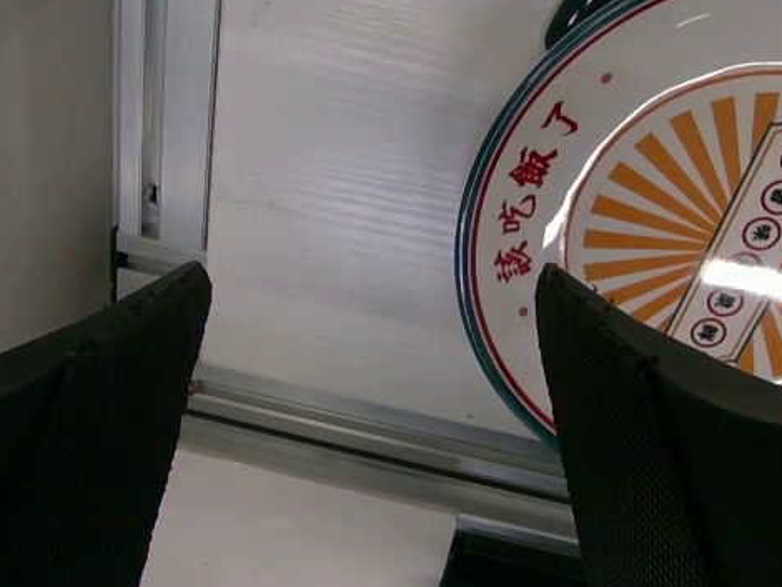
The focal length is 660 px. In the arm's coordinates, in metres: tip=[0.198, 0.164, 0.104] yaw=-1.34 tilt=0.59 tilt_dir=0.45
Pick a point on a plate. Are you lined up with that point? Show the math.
Plate: pixel (711, 153)
Going straight down, the gripper lands at: (418, 168)
Gap right in the image ≈ 0.100 m
Gap up in the image ≈ 0.009 m
Image right, in the arm's axes = (cos(yaw), sin(yaw)) = (cos(-1.34), sin(-1.34)) = (0.229, -0.973)
Image up, in the arm's axes = (-sin(yaw), cos(yaw)) = (0.973, 0.229)
Move = gap right · image right + gap up · image up = 0.100 · (0.229, -0.973) + 0.009 · (0.973, 0.229) = (0.032, -0.095) m
Target = tip + move = (0.198, 0.164) + (0.032, -0.095) = (0.230, 0.069) m
Length of the move = √(0.032² + (-0.095)²) = 0.100 m
Lined up (within 0.02 m)? 0.100 ≥ 0.02, so no
